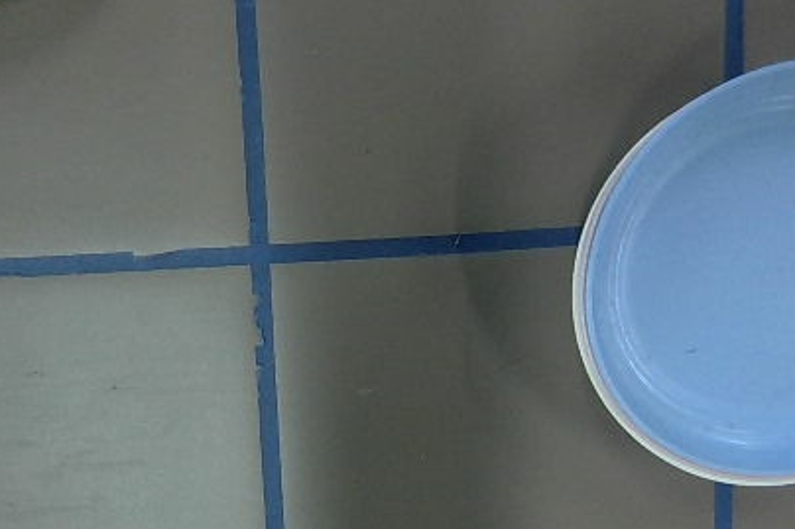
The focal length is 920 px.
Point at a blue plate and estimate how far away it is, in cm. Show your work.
Position in the image: (758, 254)
Edges: (754, 71), (754, 482)
Span in the image = 482 - 71 = 411 px
Physical span ≈ 20.4 cm
Depth = focal length · physical span / span in the image = 920 · 20.4 / 411 = 45.7 cm
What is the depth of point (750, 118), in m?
0.447
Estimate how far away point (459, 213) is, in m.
0.471
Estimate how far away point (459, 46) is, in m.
0.455
